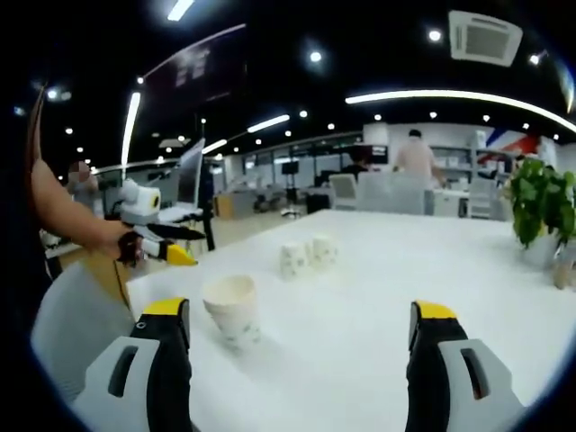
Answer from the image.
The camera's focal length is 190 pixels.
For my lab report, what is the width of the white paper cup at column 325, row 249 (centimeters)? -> 6.2 centimeters
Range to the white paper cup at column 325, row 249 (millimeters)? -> 435 millimeters
